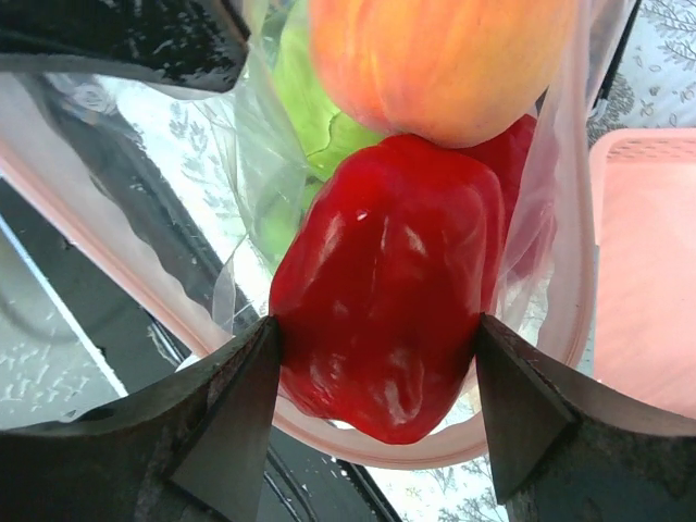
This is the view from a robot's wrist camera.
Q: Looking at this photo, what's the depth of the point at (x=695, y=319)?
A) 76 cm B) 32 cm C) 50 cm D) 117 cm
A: B
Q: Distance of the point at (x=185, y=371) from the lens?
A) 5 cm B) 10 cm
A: B
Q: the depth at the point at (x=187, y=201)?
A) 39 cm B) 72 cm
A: A
